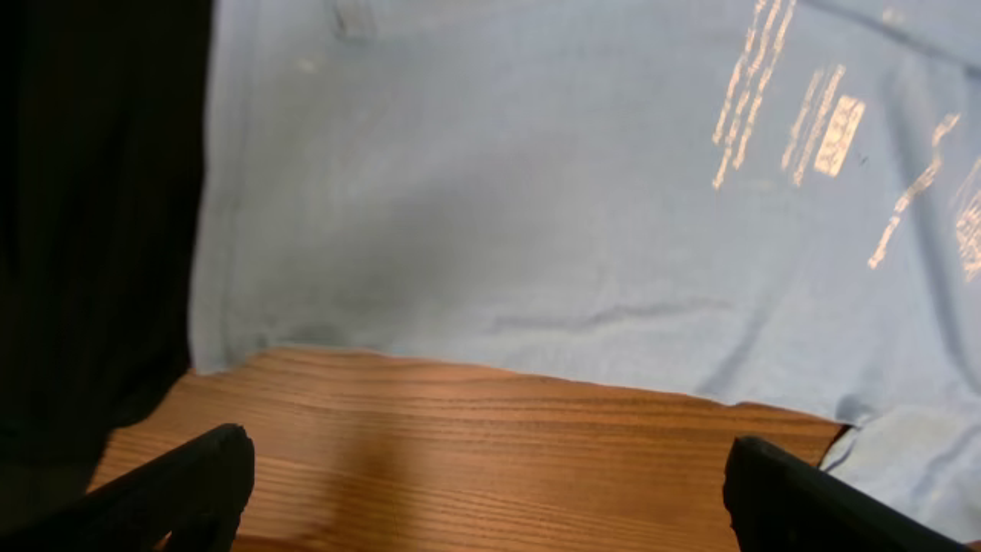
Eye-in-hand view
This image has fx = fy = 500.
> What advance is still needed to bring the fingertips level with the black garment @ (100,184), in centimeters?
About 15.0cm.
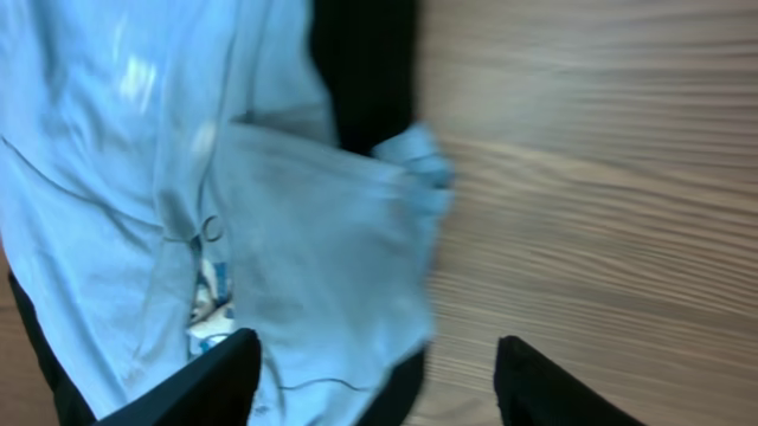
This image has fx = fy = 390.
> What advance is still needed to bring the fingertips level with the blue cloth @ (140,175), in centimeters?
About 11.3cm.
